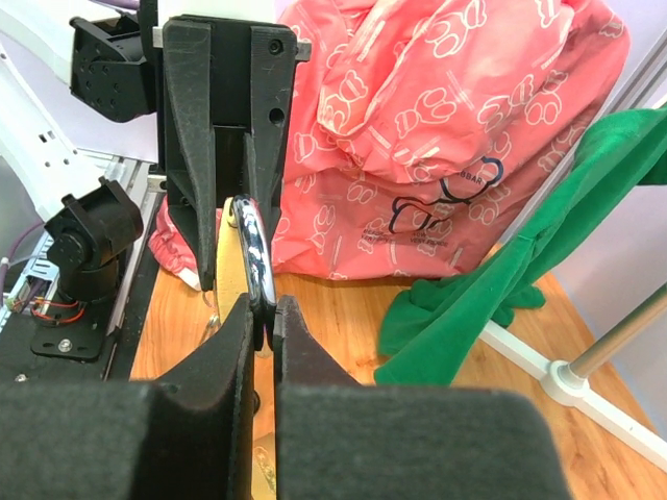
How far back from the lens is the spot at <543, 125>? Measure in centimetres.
It's 55.7 cm away.
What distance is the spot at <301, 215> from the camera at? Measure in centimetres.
The camera is 56.3 cm from the spot at <301, 215>.
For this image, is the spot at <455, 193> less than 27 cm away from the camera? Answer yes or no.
No
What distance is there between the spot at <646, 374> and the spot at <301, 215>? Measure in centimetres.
Approximately 55.6 cm.
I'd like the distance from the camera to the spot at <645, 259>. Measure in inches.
Depth: 28.5 in.
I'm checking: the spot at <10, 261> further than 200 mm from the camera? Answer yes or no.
Yes
